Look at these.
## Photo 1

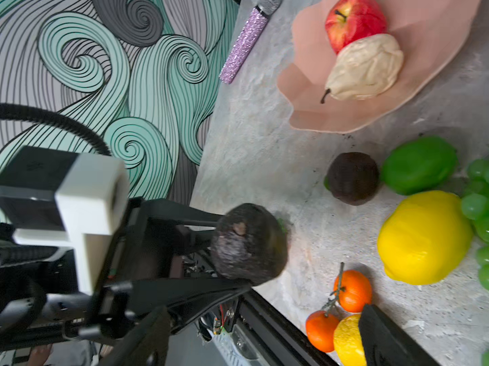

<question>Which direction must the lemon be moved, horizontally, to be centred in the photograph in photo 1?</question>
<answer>left</answer>
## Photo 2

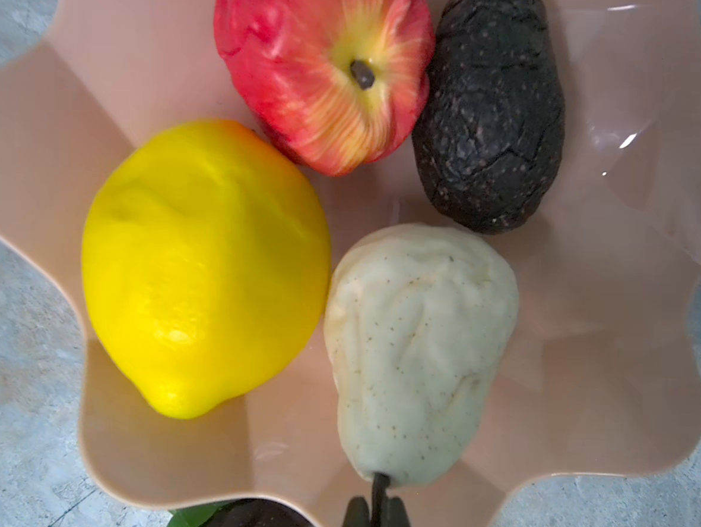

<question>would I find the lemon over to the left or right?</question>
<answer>left</answer>
